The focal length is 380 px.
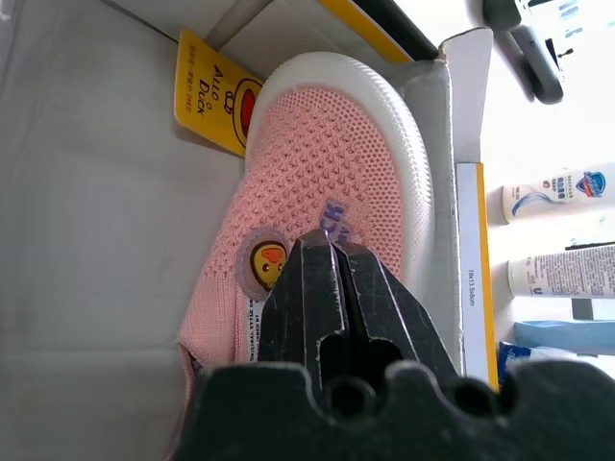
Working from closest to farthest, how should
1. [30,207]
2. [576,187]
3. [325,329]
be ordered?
[325,329] → [30,207] → [576,187]

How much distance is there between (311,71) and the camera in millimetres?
135

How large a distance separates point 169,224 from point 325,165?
0.061 metres

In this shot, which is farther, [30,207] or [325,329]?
[30,207]

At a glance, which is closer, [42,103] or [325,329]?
[325,329]

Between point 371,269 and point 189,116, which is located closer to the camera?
point 371,269

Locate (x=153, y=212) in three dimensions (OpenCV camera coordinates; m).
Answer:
(-0.054, -0.006, 0.136)

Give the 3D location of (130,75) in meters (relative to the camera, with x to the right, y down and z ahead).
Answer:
(-0.063, -0.057, 0.137)

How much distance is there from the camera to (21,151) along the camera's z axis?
4.37 inches

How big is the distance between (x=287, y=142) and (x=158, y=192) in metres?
0.051

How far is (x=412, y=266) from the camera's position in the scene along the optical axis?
0.415ft

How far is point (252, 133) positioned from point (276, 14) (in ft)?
0.143

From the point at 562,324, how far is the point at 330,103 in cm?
32.8

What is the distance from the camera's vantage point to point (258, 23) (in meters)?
0.139

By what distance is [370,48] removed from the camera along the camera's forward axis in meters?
0.149

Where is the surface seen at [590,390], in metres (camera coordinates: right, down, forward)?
(0.037, 0.020, 0.048)

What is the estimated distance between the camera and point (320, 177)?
0.432 feet

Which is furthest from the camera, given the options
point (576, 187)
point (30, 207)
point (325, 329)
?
point (576, 187)

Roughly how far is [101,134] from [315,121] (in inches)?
2.88

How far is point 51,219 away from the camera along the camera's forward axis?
0.114m

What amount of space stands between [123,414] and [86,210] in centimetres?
6.7

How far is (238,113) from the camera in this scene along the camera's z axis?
163mm

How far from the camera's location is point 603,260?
12.52 inches
